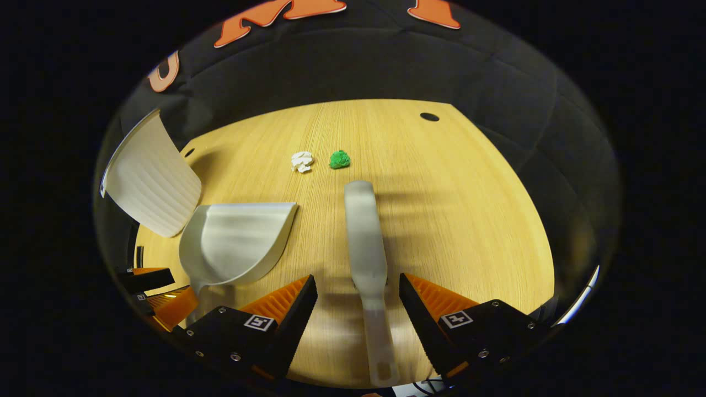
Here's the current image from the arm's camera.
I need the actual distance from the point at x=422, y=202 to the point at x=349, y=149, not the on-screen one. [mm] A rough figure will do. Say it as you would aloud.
one hundred seventy millimetres

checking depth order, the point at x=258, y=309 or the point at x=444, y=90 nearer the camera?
the point at x=258, y=309

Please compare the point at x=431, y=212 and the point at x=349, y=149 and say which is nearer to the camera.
the point at x=431, y=212

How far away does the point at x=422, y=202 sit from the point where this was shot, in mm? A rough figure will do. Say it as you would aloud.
two hundred thirty-nine millimetres

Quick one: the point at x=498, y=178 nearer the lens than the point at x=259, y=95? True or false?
true

